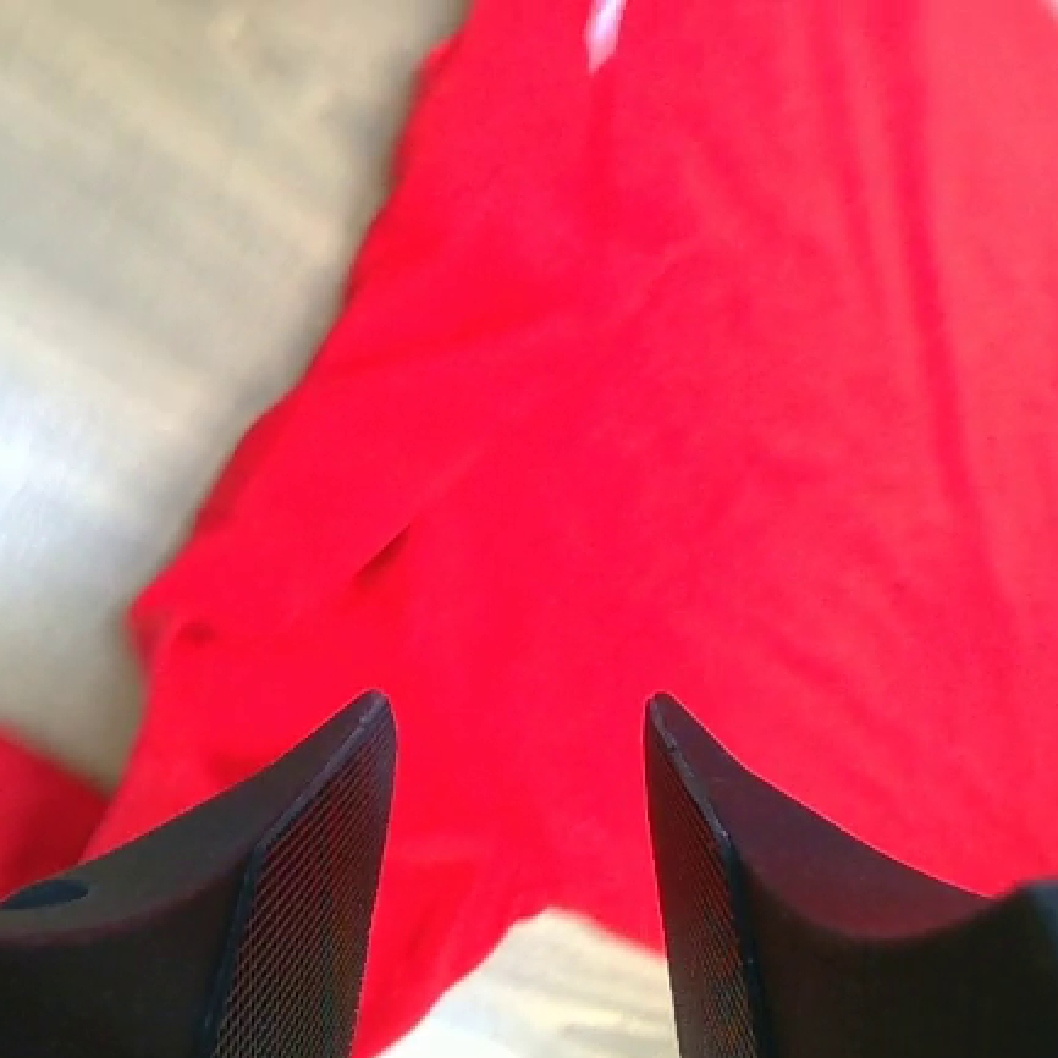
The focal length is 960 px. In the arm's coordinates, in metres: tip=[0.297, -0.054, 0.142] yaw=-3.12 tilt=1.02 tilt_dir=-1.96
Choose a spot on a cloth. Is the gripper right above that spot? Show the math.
Cloth: pixel (795, 372)
Going straight down, the gripper lands at: (275, 678)
Offset right in the picture: about 0.199 m
Offset up in the picture: about 0.109 m
Picture right, in the arm's axes = (cos(yaw), sin(yaw)) = (cos(-3.12), sin(-3.12)) = (-1.000, -0.022)
Picture up, in the arm's axes = (-sin(yaw), cos(yaw)) = (0.022, -1.000)
Move = offset right * picture right + offset up * picture up = 0.199 * (-1.000, -0.022) + 0.109 * (0.022, -1.000) = (-0.197, -0.113) m
Goal = tip + move = (0.297, -0.054) + (-0.197, -0.113) = (0.100, -0.167) m
Distance to move = sqrt((-0.197)^2 + (-0.113)^2) = 0.227 m
Lined up (within 0.02 m)? 0.227 >= 0.02, so no
